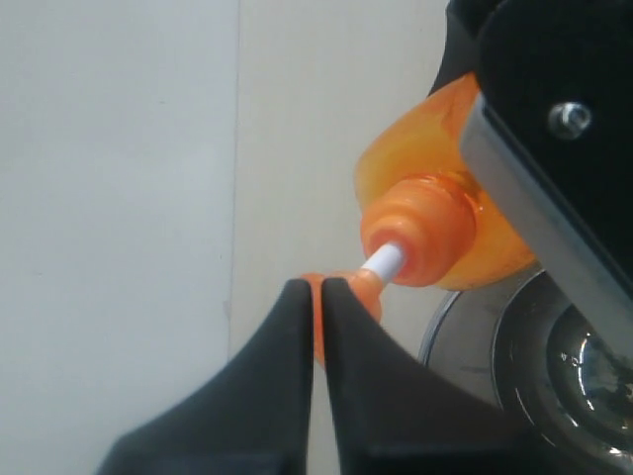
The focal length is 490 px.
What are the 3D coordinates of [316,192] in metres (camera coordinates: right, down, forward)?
(0.001, -0.019, 0.394)

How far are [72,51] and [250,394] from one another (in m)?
0.429

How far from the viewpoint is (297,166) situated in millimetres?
401

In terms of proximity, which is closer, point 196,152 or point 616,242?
point 616,242

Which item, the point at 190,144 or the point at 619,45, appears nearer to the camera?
the point at 619,45

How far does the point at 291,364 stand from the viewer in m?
0.081

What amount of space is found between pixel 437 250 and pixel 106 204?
13.72 inches

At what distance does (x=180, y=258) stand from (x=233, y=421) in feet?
1.302

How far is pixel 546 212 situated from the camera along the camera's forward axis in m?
0.090

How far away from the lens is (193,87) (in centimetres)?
42.3

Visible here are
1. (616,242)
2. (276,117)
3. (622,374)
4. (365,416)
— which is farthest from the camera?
(276,117)

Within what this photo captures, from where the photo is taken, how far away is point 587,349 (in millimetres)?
242

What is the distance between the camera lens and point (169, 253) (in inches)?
17.35

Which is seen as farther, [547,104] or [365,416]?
[547,104]

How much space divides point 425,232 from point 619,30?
0.066 meters

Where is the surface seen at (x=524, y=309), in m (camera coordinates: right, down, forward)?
(0.106, 0.047, 0.248)

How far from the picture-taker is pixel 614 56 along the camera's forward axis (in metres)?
0.082

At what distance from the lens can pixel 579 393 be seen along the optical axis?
0.786 ft

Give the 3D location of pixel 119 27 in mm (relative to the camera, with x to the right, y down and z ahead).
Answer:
(-173, -167, 435)

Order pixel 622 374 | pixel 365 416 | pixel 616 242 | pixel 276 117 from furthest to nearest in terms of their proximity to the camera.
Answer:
pixel 276 117 → pixel 622 374 → pixel 616 242 → pixel 365 416

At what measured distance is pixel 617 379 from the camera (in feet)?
0.766

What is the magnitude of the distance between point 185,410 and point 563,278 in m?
0.075

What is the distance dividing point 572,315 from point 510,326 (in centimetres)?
3.3
